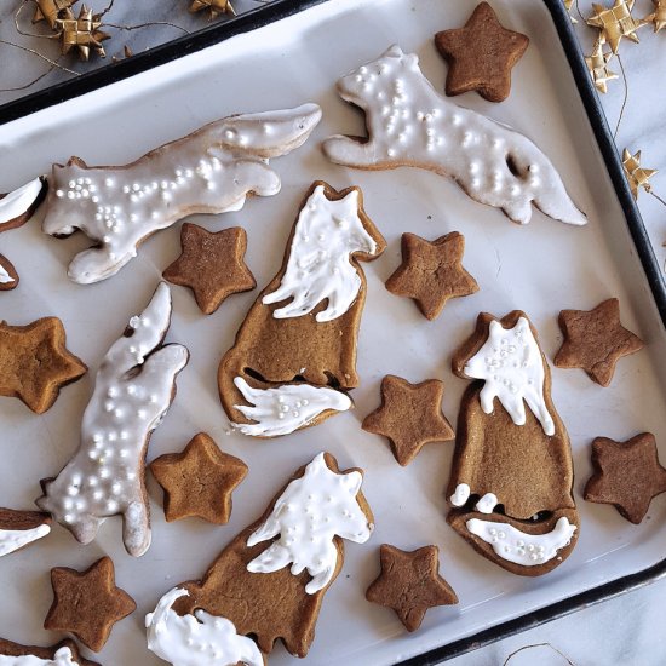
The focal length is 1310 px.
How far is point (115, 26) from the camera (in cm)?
52.6
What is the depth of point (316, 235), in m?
0.506
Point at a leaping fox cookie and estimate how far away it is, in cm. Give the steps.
Pixel: (120, 432)
Opposite edges: (86, 541), (166, 285)
Span in the image = sqrt((166 - 86)**2 + (541 - 285)**2) = 268 px
Actual span ~ 10.2 cm
Depth = focal length * actual span / span in the image = 1310 * 10.2 / 268 = 49.9 cm
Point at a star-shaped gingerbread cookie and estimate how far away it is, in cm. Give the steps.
Pixel: (199, 481)
Opposite edges: (159, 483), (245, 476)
Span in the image = sqrt((245 - 159)**2 + (483 - 476)**2) = 86 px
Actual span ~ 3.3 cm
Depth = focal length * actual span / span in the image = 1310 * 3.3 / 86 = 50.3 cm
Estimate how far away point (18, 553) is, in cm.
50.7
